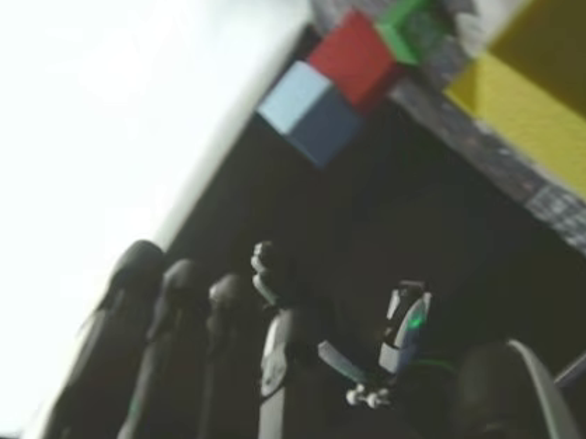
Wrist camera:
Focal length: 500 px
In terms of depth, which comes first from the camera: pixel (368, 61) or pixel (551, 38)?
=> pixel (551, 38)
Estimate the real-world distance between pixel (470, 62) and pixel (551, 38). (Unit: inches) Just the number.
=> 5.5
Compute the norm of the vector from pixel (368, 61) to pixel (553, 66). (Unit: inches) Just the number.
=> 8.7
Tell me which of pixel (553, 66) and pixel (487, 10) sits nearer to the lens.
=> pixel (553, 66)
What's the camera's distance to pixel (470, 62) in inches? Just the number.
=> 9.5
